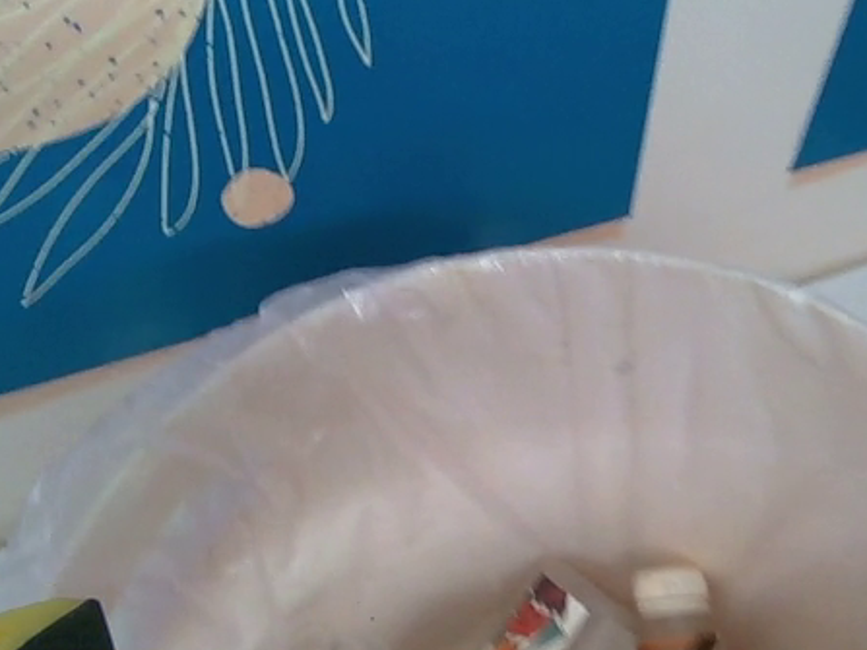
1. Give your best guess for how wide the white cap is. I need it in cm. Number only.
2.0
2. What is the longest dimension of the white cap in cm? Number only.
3.1
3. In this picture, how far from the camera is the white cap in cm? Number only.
31.9
